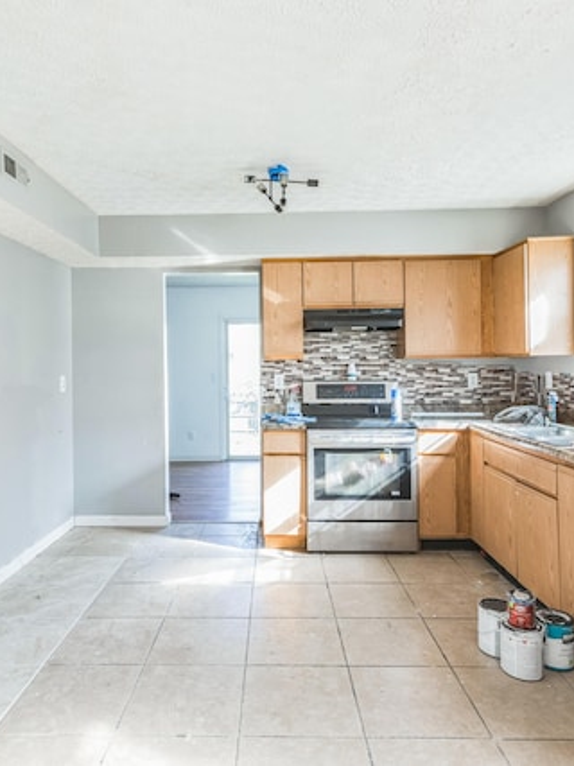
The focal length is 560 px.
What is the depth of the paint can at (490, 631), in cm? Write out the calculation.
Edge pixels: (495, 597), (485, 655)
Real size ≈ 25.8 cm
Apparent size = sqrt((495 - 485)^2 + (655 - 597)^2) = 59 px
Distance = focal length * real size / apparent size = 560 * 25.8 / 59 = 244.9 cm
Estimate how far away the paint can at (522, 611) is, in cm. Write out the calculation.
Edge pixels: (521, 589), (521, 629)
Real size ≈ 16.7 cm
Apparent size = 629 - 589 = 40 px
Distance = focal length * real size / apparent size = 560 * 16.7 / 40 = 233.8 cm
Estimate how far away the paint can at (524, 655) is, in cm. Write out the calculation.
Edge pixels: (521, 628), (521, 681)
Real size ≈ 21.3 cm
Apparent size = 681 - 628 = 53 px
Distance = focal length * real size / apparent size = 560 * 21.3 / 53 = 225.1 cm
